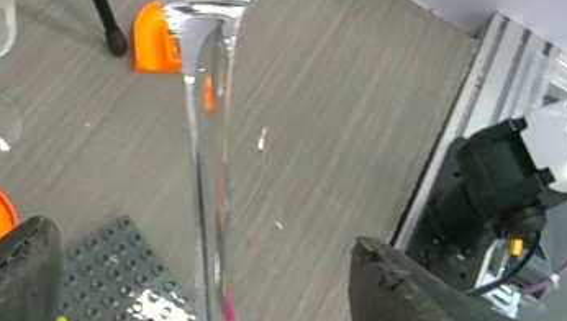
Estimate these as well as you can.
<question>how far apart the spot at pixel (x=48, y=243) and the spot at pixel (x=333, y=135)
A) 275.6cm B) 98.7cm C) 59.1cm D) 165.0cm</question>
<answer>C</answer>
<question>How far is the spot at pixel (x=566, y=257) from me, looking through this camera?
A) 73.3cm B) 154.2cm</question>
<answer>A</answer>
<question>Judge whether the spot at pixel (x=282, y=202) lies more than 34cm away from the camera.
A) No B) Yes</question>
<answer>B</answer>
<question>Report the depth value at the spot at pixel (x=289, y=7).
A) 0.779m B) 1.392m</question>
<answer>A</answer>
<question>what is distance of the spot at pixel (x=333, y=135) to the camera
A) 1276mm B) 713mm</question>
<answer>B</answer>
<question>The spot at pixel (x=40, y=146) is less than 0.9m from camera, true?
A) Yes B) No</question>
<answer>A</answer>
